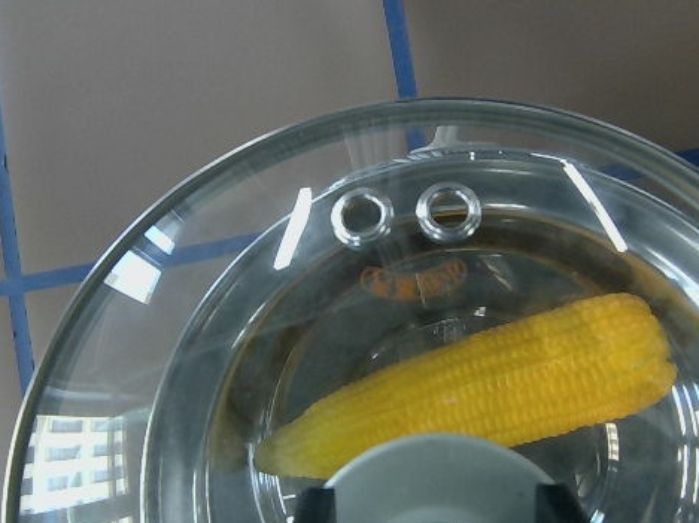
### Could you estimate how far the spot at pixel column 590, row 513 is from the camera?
29.2 cm

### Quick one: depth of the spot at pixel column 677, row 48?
35.7 cm

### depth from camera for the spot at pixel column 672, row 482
26.5 cm

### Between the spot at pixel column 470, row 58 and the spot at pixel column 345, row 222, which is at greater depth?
the spot at pixel column 470, row 58

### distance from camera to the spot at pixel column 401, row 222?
25.3 cm

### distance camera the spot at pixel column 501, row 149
22.2 cm

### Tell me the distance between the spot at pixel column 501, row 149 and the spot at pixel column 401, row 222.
4.8 cm

